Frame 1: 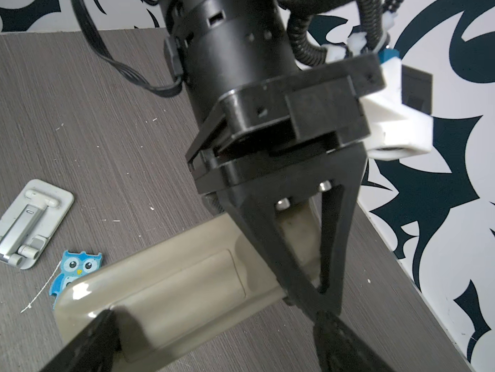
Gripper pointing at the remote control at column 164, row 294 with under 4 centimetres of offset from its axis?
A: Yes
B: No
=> A: Yes
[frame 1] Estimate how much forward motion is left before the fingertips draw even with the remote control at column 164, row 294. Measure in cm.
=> 1.1 centimetres
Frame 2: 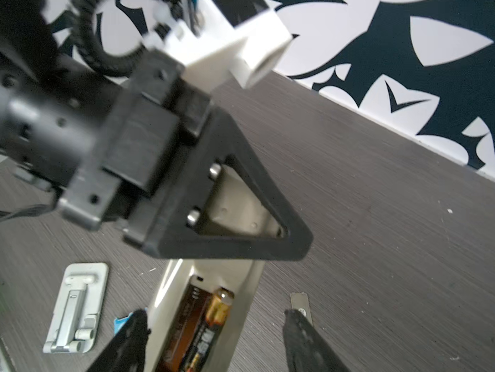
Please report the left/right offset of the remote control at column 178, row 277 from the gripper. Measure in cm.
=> left by 1.8 centimetres
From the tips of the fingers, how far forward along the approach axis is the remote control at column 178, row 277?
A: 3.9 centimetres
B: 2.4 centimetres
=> B: 2.4 centimetres
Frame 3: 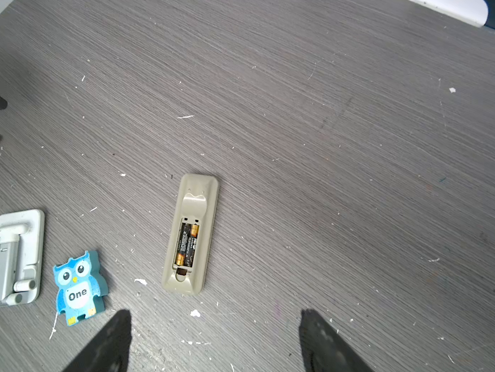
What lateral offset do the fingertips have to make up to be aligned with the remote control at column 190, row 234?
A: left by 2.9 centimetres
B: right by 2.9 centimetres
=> A: left by 2.9 centimetres
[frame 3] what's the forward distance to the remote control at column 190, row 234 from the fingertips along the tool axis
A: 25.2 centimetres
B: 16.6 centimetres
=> B: 16.6 centimetres
